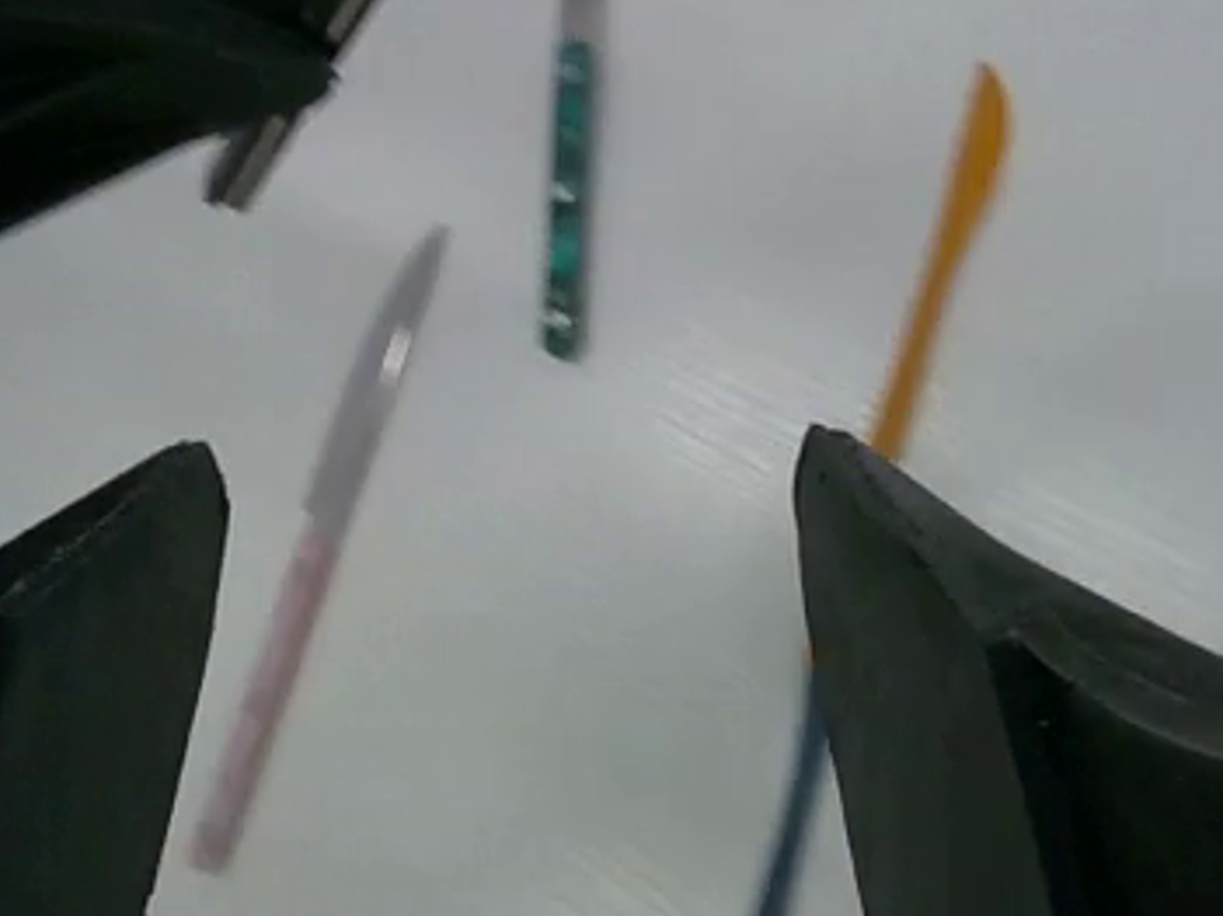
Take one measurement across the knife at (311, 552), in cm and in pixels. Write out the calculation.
Actual size ≈ 23.0 cm
Edge pixels: (198, 868), (426, 235)
Size in pixels = sqrt((426 - 198)^2 + (868 - 235)^2) = 673 px
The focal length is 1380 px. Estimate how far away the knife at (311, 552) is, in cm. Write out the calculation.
Depth = focal length * actual size / size in pixels = 1380 * 23.0 / 673 = 47.2 cm
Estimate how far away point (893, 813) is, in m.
0.109
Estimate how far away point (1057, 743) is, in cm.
7.3
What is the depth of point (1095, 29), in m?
0.408
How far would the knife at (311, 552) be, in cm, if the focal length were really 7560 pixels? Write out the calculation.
Depth = focal length * actual size / size in pixels = 7560 * 23.0 / 673 = 258.4 cm
